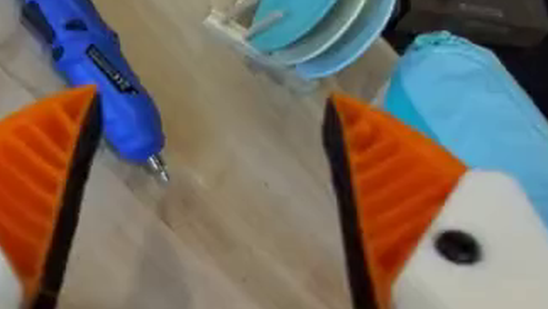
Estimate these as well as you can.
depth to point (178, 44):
21.6 in
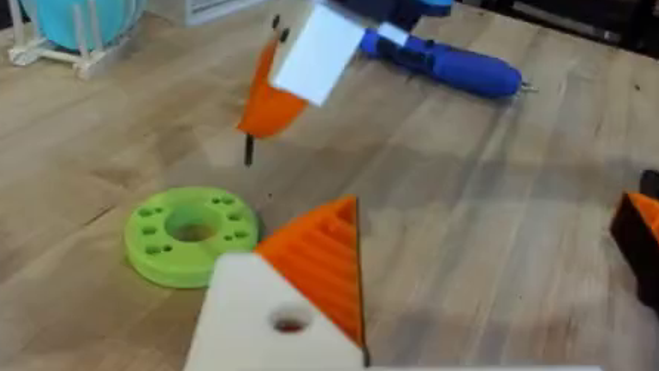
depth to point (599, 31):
62.6 in
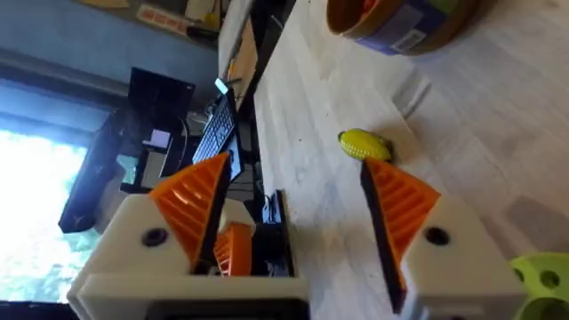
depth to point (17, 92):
131.8 in
